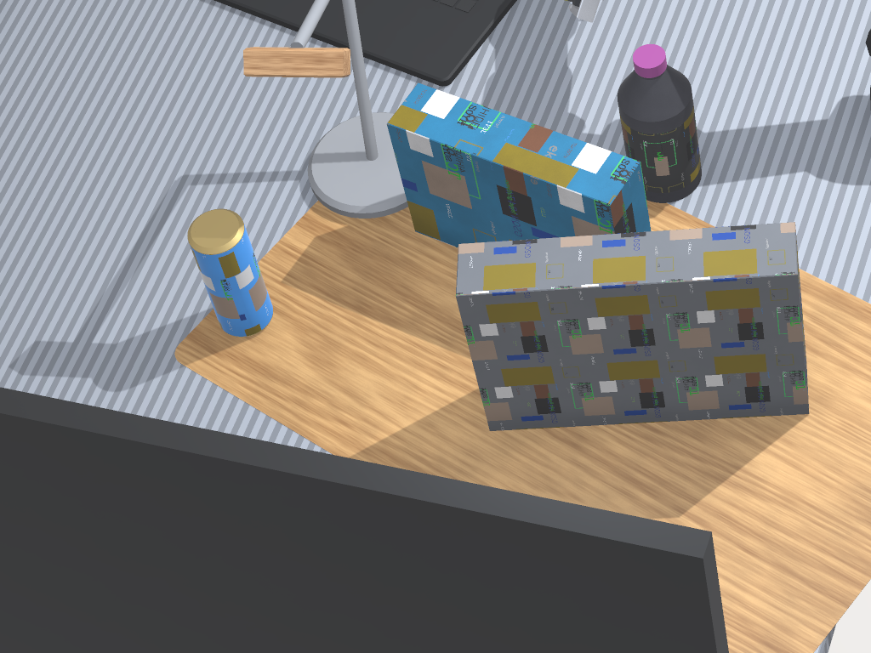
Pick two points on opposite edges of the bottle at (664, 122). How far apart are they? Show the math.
Actual size ≈ 6.8 cm
Endpoints: (622, 128), (695, 118)
Size in pixels = √((695 - 622)² + (128 - 118)²) = 74 px
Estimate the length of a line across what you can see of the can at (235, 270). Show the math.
Actual size ≈ 5.1 cm
Endpoints: (204, 282), (257, 263)
Size in pixels = √((257 - 204)² + (282 - 263)²) = 56 px
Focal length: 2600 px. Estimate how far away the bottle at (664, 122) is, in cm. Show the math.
Depth = focal length × actual size / size in pixels = 2600 × 6.8 / 74 = 238.9 cm
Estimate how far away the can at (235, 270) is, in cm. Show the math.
Depth = focal length × actual size / size in pixels = 2600 × 5.1 / 56 = 236.8 cm
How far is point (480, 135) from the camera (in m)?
2.34
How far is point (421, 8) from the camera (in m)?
2.66
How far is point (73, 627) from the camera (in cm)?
200.4
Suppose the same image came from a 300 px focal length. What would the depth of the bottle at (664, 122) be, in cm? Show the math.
Depth = focal length × actual size / size in pixels = 300 × 6.8 / 74 = 27.6 cm
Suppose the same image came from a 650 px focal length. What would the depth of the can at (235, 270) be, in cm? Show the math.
Depth = focal length × actual size / size in pixels = 650 × 5.1 / 56 = 59.2 cm
